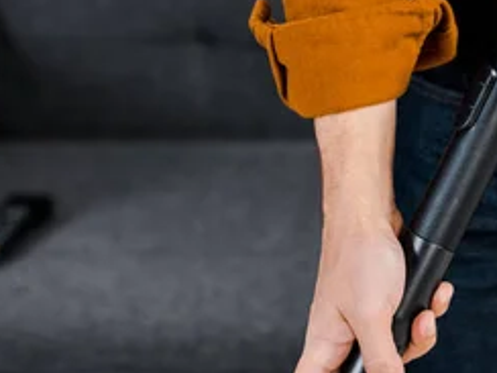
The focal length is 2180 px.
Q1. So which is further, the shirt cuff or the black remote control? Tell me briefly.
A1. It would be the black remote control.

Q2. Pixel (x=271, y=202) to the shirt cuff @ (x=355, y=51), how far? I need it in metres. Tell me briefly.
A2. The distance is about 1.18 m.

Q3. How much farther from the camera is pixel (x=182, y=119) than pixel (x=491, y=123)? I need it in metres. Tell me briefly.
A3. 1.37 m farther.

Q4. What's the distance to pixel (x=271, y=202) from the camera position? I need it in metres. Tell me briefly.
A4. Close to 2.61 m.

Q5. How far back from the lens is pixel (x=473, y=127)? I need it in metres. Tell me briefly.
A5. 1.50 m.

